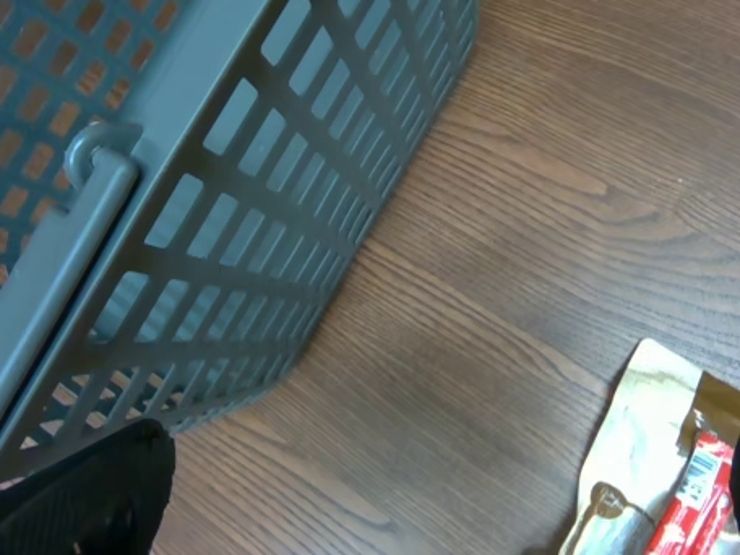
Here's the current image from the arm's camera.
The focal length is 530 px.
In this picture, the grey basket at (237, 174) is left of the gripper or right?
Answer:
It's left for the grey basket at (237, 174).
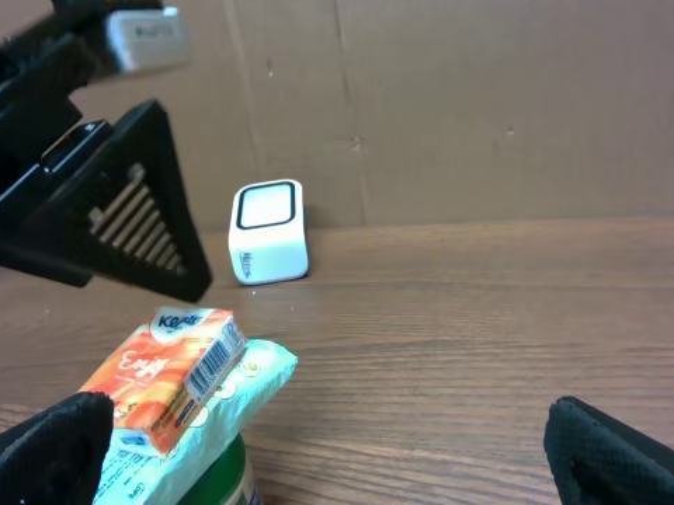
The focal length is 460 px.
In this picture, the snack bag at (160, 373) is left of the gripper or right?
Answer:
It's left for the snack bag at (160, 373).
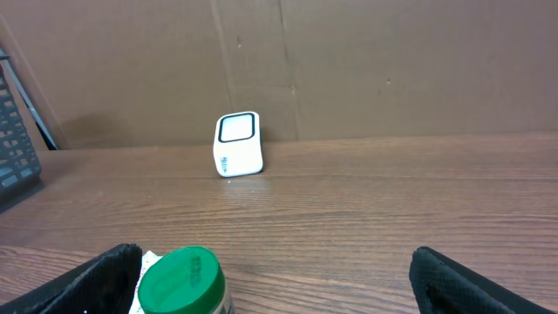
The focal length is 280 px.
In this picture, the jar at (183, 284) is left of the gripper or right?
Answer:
It's left for the jar at (183, 284).
